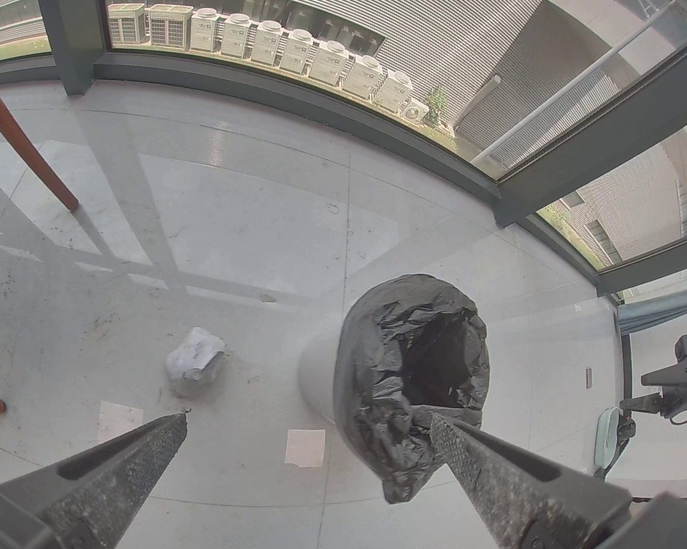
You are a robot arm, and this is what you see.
[request] Find the distance between the spot at x=497, y=248 and the camera.
[reply] Looking through the camera, the spot at x=497, y=248 is about 0.915 metres away.
[request] Please report the distance between the lens and the spot at x=320, y=384.
[reply] By my estimate, the spot at x=320, y=384 is 0.374 metres from the camera.
[request] How far does the spot at x=260, y=140 lie from the point of view of this shot?
[reply] The camera sees the spot at x=260, y=140 at a depth of 0.575 metres.
[request] Length of the straight line joining the spot at x=325, y=126 and the spot at x=406, y=168?
[reply] The actual distance between the spot at x=325, y=126 and the spot at x=406, y=168 is close to 0.278 metres.
[request] Work out how far the spot at x=406, y=168 is from the camera's viewpoint.
[reply] The depth of the spot at x=406, y=168 is 0.787 metres.
[request] Looking at this photo, is the spot at x=488, y=222 farther from the camera than the spot at x=178, y=83?
[reply] Yep.
